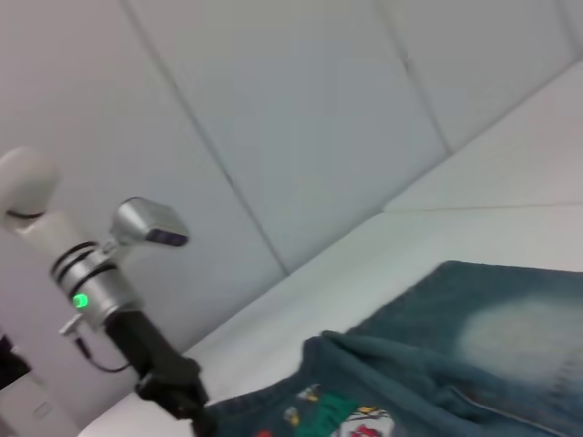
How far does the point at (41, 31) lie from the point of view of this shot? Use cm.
Roughly 78.8 cm.

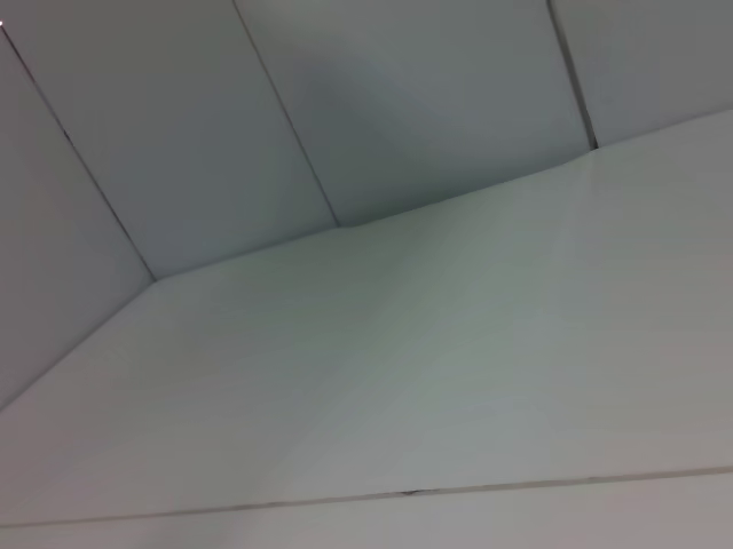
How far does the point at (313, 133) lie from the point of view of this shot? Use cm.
Roughly 100.0 cm.

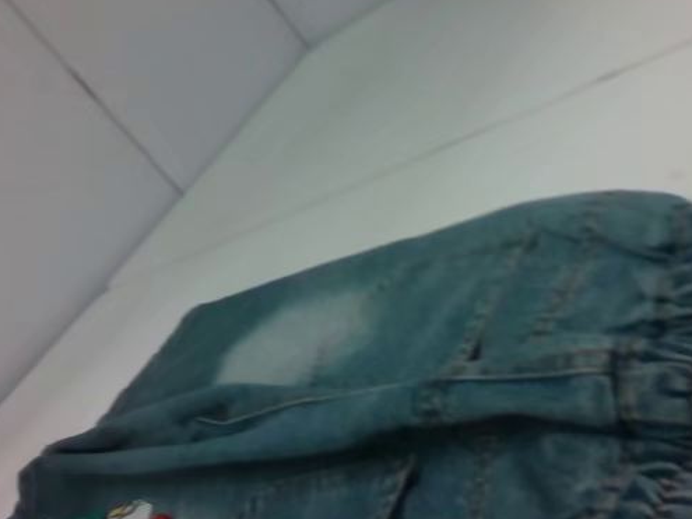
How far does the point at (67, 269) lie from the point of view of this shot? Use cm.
Roughly 105.1 cm.

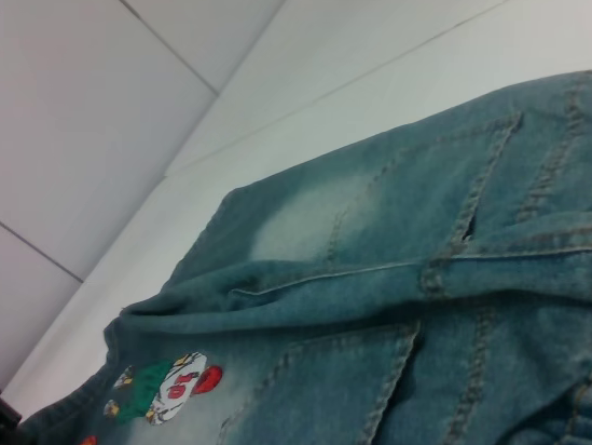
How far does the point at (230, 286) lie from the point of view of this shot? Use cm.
Roughly 46.2 cm.

